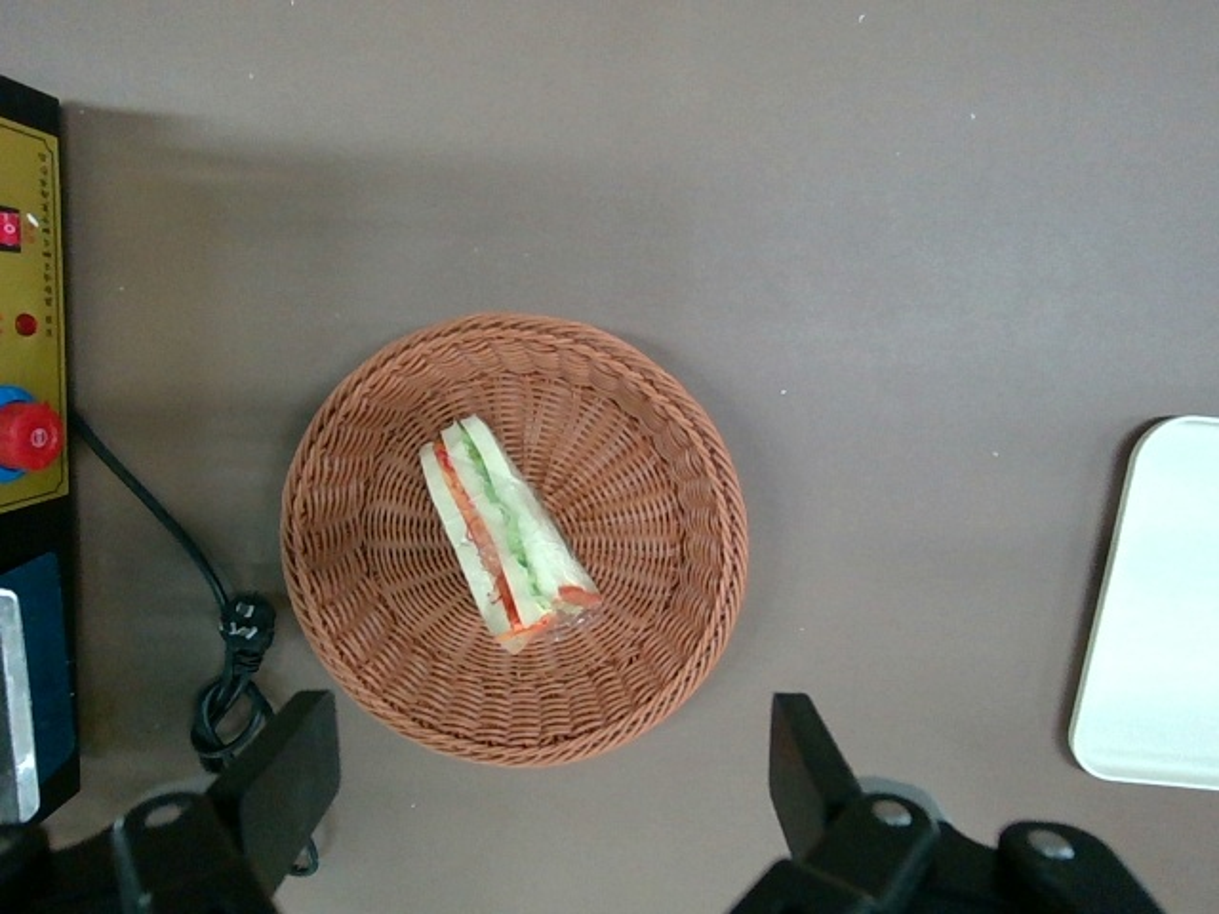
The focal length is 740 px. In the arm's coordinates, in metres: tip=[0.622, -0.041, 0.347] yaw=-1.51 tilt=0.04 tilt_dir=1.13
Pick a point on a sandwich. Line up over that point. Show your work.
Sandwich: at (530, 589)
Where the gripper would land: (609, 471)
Error right in the image ~ -0.040 m
Error up in the image ~ -0.048 m
Image right, in the arm's axes = (cos(yaw), sin(yaw)) = (cos(-1.51), sin(-1.51)) = (0.061, -0.998)
Image up, in the arm's axes = (-sin(yaw), cos(yaw)) = (0.998, 0.061)
Move = error right * image right + error up * image up = -0.040 * (0.061, -0.998) + (-0.048) * (0.998, 0.061) = (-0.050, 0.037) m
Target = tip + move = (0.622, -0.041) + (-0.050, 0.037) = (0.572, -0.004) m
Length of the move = sqrt((-0.050)**2 + 0.037**2) = 0.062 m
Lined up to begin with (within 0.02 m)? 0.062 >= 0.02, so no
